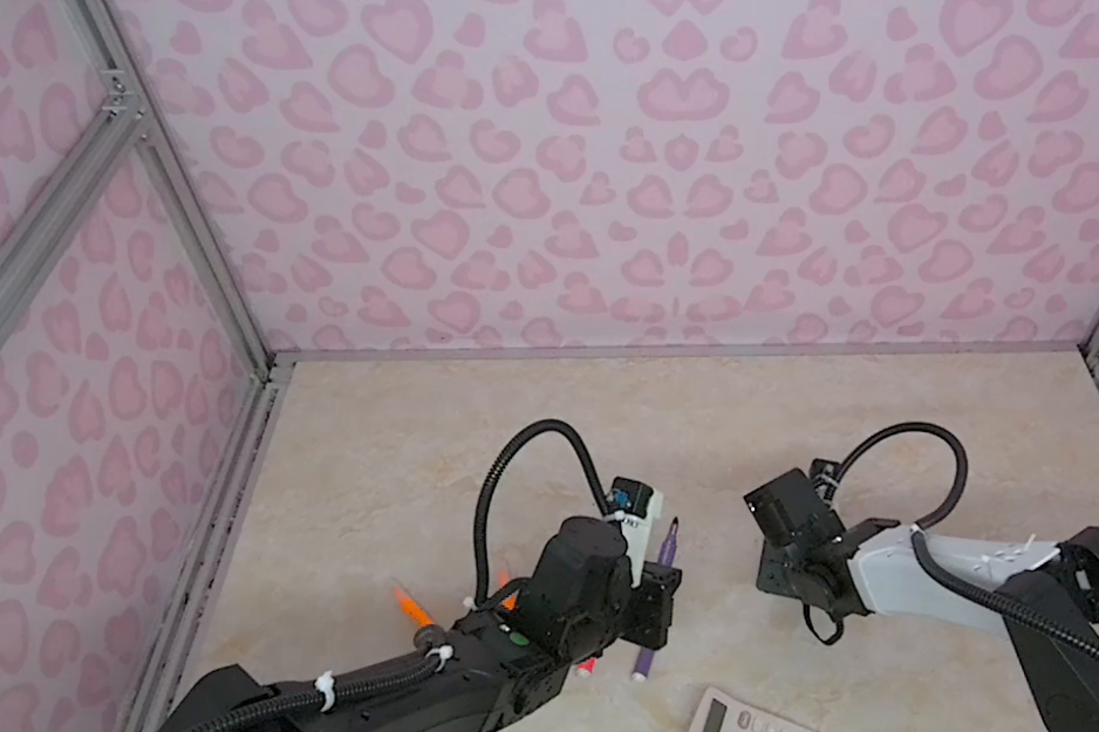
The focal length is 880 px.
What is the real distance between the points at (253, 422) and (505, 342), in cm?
36.1
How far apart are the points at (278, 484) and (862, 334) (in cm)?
81.6
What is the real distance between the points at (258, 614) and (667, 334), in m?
0.638
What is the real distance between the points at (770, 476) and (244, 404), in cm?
74.3
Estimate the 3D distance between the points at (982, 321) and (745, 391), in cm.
35.6
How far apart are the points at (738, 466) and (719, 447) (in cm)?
3.6
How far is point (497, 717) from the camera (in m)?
0.627
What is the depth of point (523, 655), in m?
0.646
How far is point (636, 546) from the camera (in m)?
0.785
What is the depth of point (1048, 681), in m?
0.537
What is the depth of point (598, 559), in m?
0.673
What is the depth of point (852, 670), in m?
0.931
